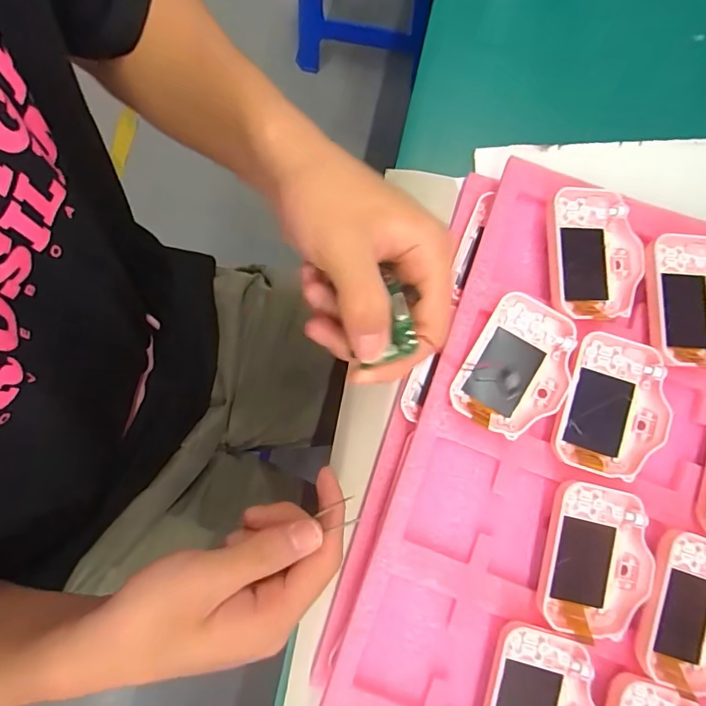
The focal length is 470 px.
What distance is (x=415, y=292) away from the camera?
0.234 m

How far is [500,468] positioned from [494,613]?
0.085m

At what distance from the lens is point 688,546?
0.284 metres

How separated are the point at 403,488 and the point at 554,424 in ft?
0.337

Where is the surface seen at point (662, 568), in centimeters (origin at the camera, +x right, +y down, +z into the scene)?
(18.4, 12.8, 28.2)

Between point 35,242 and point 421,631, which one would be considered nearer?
point 35,242

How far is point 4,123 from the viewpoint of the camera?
0.217 meters

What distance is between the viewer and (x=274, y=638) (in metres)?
0.244

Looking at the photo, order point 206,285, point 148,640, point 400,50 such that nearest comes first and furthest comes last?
point 148,640 < point 206,285 < point 400,50

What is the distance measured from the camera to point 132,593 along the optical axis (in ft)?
0.768

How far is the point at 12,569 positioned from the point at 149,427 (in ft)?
0.453

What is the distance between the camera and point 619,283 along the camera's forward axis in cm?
31.4

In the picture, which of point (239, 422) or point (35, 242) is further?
point (239, 422)

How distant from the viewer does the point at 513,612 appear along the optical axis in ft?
0.927

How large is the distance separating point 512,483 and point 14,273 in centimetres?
30.4

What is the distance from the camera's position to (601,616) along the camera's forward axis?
0.923ft

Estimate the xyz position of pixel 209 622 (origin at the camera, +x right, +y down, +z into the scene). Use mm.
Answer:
(-70, 130, 230)

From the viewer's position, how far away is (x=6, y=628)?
0.866 ft

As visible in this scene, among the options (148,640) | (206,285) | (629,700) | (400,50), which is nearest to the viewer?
(148,640)

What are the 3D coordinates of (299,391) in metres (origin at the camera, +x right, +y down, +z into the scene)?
(-0.058, 0.042, 0.508)

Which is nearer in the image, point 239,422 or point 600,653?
point 600,653

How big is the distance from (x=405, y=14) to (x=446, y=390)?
1297mm

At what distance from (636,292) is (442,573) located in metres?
0.218
